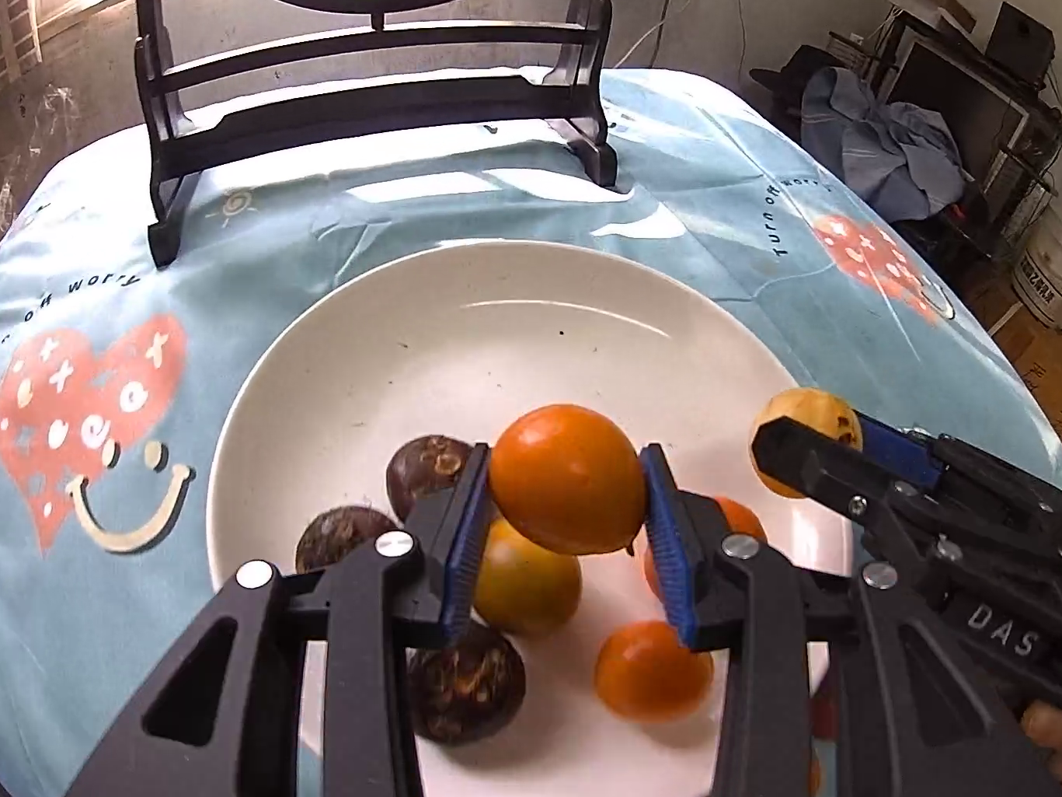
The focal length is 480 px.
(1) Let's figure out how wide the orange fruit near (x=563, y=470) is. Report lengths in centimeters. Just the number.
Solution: 3.5
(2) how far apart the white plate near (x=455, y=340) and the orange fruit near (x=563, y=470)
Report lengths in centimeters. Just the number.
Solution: 14.1
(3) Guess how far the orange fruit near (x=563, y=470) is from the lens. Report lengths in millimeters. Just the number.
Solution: 99
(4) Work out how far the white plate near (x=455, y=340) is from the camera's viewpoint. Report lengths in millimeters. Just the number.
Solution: 227
